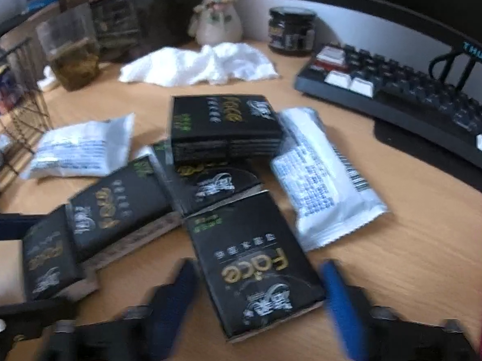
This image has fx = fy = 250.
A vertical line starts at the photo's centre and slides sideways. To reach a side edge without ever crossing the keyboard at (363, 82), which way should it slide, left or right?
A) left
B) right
A) left
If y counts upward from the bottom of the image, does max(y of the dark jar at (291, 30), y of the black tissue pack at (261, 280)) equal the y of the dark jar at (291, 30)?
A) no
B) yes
B) yes
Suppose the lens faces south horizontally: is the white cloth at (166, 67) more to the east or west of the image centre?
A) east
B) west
A) east
